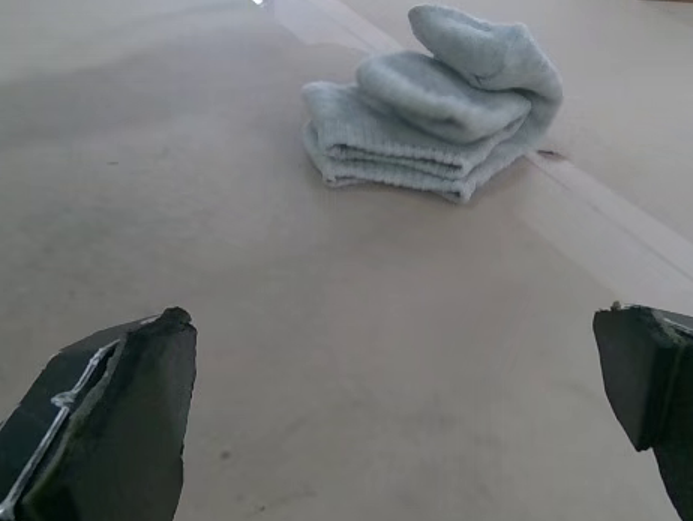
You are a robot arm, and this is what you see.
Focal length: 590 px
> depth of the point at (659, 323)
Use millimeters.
83 mm.
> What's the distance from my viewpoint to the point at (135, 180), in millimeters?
268 mm.
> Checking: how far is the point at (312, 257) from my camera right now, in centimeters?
23.8 cm.
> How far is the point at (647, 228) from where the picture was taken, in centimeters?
26.4 cm.
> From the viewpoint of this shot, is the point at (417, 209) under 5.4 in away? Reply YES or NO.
NO.
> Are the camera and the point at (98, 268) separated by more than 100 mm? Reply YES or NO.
YES.
